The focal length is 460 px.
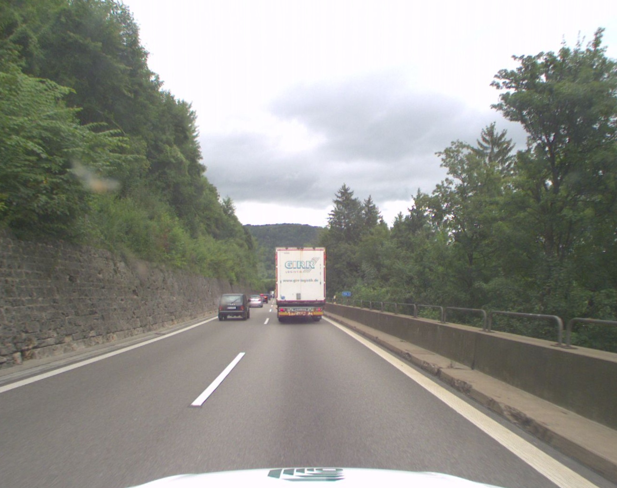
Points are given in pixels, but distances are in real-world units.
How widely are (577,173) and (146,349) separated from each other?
13.2 m

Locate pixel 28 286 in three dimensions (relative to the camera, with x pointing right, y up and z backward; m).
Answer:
(-6.81, -1.05, -10.98)

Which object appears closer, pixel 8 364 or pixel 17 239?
pixel 8 364

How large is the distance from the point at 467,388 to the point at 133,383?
553cm

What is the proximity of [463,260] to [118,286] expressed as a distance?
591 inches

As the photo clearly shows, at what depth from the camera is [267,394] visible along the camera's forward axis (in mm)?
6881

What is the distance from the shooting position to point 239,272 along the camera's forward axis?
6996cm

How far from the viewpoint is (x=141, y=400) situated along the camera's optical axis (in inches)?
256

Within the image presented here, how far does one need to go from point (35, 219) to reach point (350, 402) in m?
9.80

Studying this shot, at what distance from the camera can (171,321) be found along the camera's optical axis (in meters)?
22.4

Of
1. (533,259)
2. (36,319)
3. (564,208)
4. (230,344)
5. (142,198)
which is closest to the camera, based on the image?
(36,319)

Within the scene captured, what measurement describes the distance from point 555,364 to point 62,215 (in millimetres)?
12653

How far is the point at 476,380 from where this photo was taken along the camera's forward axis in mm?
7123

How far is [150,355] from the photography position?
11.7 metres

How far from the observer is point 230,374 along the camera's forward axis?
28.7 ft

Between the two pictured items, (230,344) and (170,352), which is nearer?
(170,352)

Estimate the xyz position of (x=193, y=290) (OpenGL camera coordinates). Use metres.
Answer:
(-7.73, -3.15, -30.48)

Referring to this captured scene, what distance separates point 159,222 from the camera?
25.8m

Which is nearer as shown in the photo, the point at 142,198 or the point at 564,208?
the point at 564,208

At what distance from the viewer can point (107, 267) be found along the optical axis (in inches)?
644

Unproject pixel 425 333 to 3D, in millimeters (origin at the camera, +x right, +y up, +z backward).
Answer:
(2988, -2287, -11704)

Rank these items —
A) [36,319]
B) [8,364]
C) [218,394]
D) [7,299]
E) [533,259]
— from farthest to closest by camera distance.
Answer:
[533,259] → [36,319] → [7,299] → [8,364] → [218,394]

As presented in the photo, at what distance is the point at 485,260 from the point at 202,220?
48.5 meters
